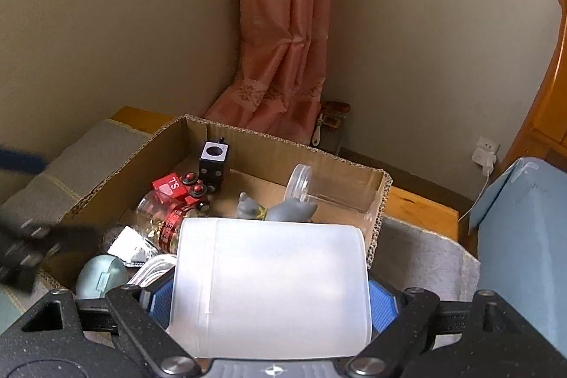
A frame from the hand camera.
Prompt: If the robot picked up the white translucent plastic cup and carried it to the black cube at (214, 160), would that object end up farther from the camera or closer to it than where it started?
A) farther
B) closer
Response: A) farther

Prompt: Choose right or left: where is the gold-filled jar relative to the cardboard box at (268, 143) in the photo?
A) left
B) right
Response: A) left

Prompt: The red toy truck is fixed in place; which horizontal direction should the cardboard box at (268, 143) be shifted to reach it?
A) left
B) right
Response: A) left

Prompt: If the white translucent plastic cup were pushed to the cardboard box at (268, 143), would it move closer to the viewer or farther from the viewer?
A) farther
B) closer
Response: A) farther

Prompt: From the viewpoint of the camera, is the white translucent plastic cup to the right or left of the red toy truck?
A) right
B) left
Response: A) right

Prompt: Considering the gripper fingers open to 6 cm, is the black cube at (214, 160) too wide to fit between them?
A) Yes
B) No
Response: B) No

